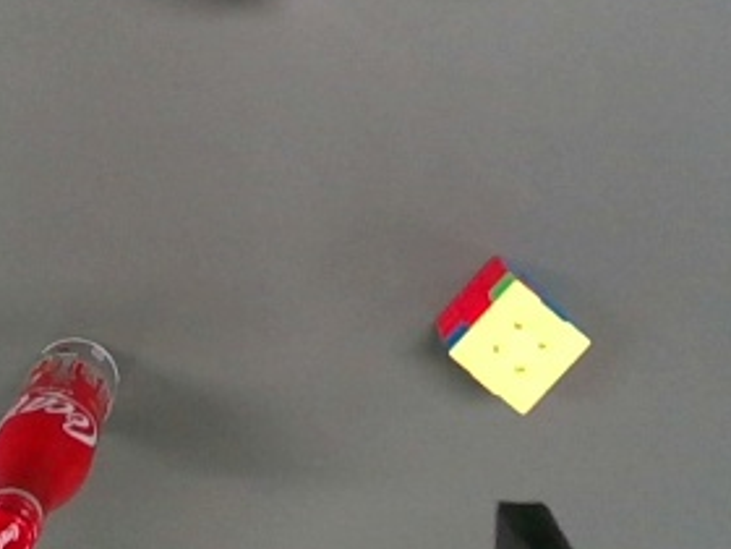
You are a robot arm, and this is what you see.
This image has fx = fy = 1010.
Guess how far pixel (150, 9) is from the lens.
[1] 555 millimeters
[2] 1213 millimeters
[1] 555 millimeters

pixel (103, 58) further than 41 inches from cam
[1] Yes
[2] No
[2] No

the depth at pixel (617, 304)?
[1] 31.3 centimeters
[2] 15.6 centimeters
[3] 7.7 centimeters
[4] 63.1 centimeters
[4] 63.1 centimeters

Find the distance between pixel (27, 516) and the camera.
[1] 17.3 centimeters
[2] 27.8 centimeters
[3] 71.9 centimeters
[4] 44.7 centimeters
[4] 44.7 centimeters

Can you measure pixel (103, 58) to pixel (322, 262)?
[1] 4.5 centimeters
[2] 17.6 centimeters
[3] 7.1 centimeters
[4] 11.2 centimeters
[2] 17.6 centimeters

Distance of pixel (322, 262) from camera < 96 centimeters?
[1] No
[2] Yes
[2] Yes

